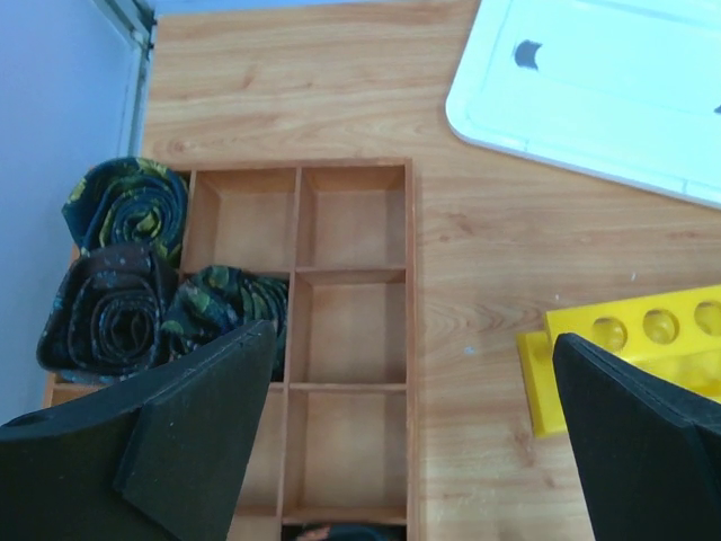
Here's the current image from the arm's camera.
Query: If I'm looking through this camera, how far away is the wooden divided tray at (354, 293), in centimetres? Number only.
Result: 39.6
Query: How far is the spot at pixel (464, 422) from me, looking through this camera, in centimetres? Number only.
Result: 35.9
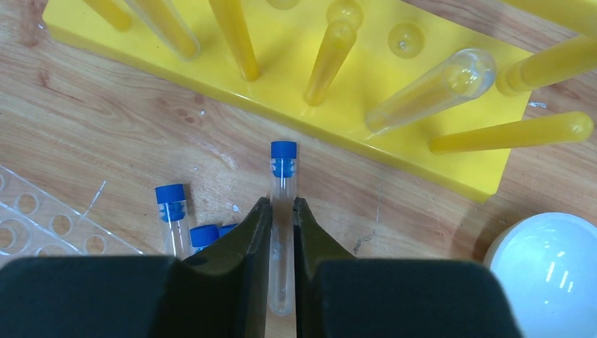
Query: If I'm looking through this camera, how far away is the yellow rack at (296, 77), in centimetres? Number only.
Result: 14.2
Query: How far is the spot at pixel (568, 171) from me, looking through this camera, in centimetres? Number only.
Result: 16.1
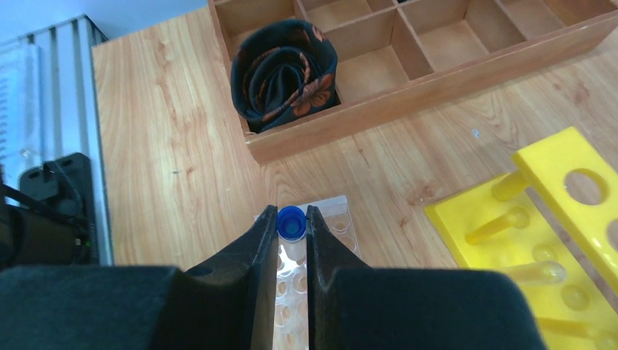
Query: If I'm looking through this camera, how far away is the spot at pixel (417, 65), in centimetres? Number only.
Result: 29.0
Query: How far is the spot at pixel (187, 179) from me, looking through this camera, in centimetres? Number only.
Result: 30.8
